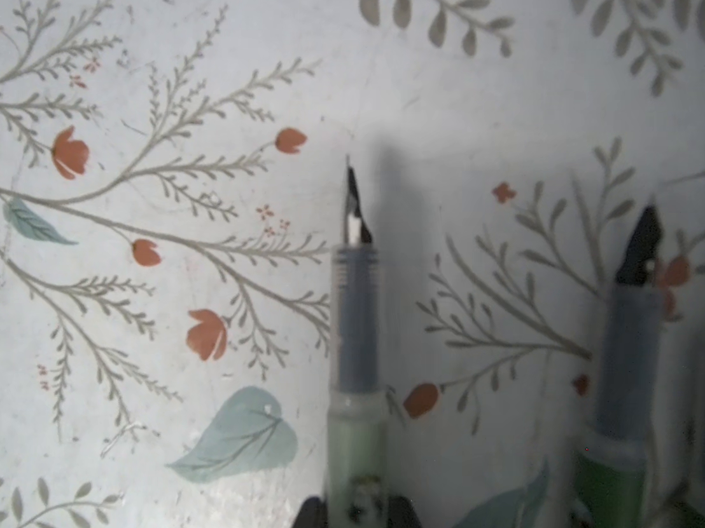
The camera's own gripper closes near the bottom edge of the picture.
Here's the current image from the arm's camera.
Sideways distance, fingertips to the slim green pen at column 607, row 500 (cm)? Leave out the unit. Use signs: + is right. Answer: +4.5
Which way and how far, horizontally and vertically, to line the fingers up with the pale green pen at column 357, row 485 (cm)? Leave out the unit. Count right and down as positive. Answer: [-0.1, -2.2]
